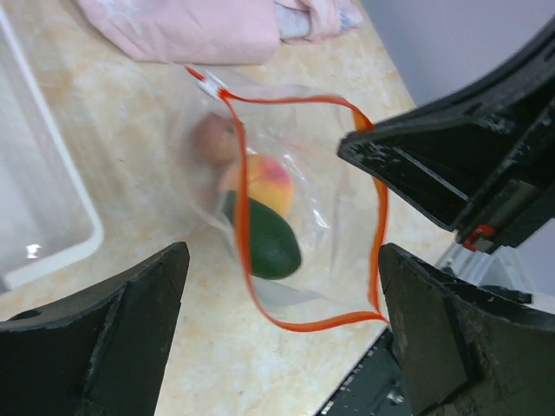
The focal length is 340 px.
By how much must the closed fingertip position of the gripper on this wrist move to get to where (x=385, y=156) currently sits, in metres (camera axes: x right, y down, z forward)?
(0.058, -0.049, 0.042)

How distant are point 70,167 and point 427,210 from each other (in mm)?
244

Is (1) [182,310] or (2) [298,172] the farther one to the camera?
(2) [298,172]

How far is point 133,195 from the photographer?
1.128 ft

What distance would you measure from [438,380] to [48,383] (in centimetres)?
9.3

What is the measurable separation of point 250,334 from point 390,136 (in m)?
0.282

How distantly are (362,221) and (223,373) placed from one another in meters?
0.281

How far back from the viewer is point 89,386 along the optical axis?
75 millimetres

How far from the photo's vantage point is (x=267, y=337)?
0.388 metres

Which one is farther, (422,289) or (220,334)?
(220,334)

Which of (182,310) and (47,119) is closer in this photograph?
(47,119)

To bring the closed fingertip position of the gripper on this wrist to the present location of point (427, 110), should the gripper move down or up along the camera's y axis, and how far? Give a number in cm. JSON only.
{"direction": "up", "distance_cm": 7.1}

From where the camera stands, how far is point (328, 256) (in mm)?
457

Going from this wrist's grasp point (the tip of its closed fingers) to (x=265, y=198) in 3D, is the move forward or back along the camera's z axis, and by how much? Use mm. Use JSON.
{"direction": "forward", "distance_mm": 190}

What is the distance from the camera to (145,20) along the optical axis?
351mm

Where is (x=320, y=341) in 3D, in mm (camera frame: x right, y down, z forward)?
(48, 167, 423)

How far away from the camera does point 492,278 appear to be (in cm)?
65.1

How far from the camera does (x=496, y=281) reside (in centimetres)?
65.8

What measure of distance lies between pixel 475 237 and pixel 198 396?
0.989ft

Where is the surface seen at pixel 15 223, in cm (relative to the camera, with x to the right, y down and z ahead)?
(-22.7, 1.2, 28.5)

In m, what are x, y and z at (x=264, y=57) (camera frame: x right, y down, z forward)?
(-0.023, -0.196, 0.438)

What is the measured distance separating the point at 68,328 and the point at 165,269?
53 mm

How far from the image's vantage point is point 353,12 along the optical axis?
53.8 centimetres

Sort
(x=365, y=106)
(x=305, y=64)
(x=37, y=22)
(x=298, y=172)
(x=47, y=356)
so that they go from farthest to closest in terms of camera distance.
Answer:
1. (x=365, y=106)
2. (x=305, y=64)
3. (x=298, y=172)
4. (x=37, y=22)
5. (x=47, y=356)

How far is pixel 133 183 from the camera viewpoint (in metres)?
0.346

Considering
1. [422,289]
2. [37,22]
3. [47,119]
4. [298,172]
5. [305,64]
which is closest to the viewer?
[422,289]

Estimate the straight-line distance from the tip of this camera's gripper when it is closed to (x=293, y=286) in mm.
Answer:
281
